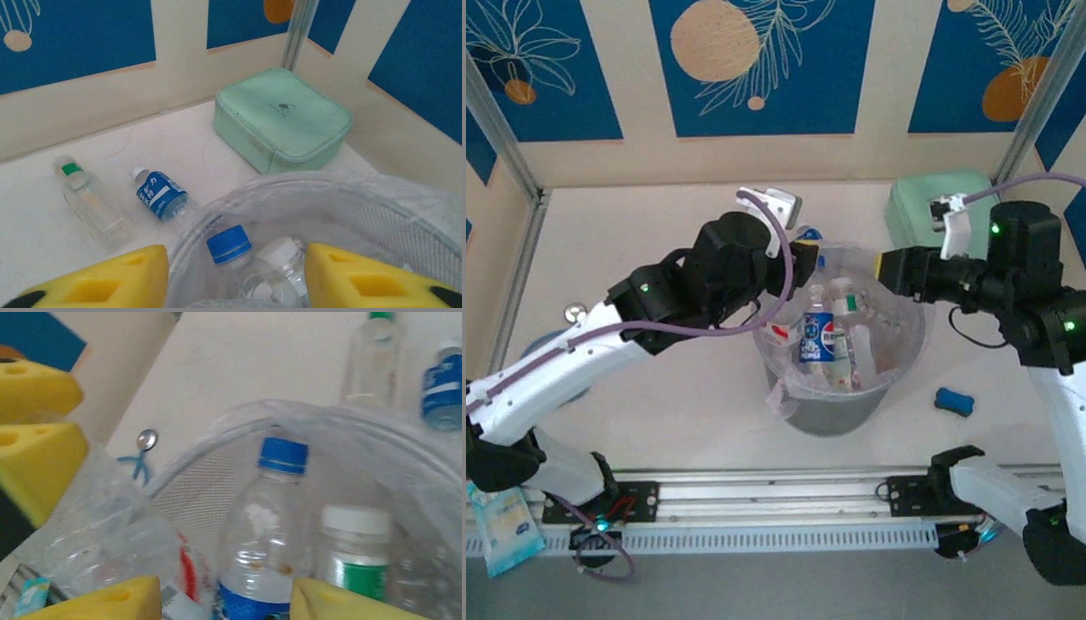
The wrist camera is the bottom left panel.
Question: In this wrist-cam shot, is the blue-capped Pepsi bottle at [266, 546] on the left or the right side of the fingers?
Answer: My answer: right.

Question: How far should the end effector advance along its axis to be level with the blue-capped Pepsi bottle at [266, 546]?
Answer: 4.5 in in the pointing direction.

